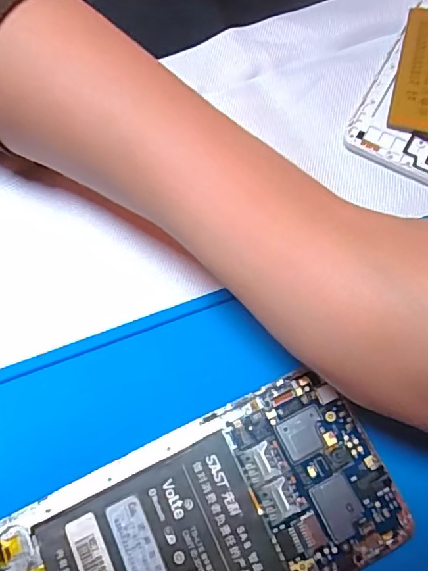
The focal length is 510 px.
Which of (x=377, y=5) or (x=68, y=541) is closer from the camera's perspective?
(x=68, y=541)

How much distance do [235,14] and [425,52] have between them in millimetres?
99

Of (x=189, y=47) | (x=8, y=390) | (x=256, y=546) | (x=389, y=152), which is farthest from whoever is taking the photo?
(x=189, y=47)

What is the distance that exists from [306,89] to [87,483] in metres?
0.204

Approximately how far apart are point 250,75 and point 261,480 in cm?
19.2

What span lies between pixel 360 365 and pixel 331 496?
67mm

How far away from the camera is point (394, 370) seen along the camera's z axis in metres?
0.135

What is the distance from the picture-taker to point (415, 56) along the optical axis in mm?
247

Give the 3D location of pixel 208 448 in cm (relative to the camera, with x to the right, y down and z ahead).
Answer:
(-0.2, 6.1, 19.1)

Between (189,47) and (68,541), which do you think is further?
(189,47)

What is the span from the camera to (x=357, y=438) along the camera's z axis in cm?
18.7

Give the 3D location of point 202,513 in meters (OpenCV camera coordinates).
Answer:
(-0.004, 0.082, 0.184)

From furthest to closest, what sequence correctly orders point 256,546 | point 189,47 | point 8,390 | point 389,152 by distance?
1. point 189,47
2. point 389,152
3. point 8,390
4. point 256,546

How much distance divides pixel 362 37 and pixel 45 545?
0.272m

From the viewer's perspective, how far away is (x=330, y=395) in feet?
0.632

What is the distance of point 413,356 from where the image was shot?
5.13 inches

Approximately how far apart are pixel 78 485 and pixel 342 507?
3.74 inches

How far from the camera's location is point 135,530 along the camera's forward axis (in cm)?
18.3

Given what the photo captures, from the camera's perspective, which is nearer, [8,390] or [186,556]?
[186,556]

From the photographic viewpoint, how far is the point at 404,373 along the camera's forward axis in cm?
13.5

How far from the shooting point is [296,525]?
17.8cm

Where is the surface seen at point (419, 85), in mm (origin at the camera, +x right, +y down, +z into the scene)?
(99, -96, 241)

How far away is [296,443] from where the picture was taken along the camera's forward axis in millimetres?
187
